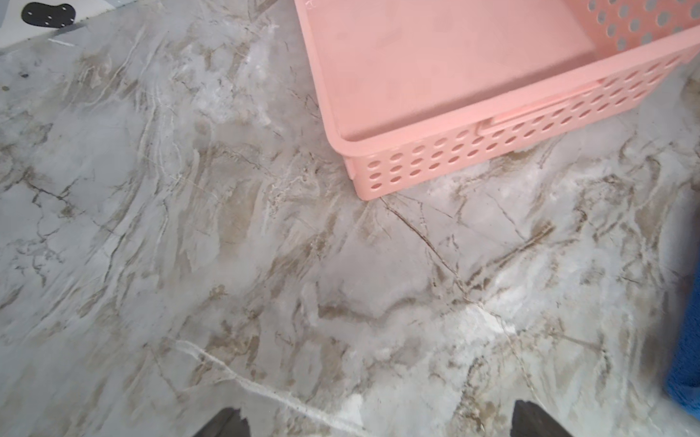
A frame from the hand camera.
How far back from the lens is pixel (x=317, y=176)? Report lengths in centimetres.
Around 26.7 centimetres.
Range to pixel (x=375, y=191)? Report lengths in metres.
The depth is 0.238 metres.
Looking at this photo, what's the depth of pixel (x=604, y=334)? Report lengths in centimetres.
It's roughly 19.5 centimetres from the lens.
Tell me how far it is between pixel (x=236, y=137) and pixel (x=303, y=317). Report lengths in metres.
0.159 metres
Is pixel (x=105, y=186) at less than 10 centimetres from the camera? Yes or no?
No
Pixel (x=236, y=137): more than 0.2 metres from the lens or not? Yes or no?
Yes
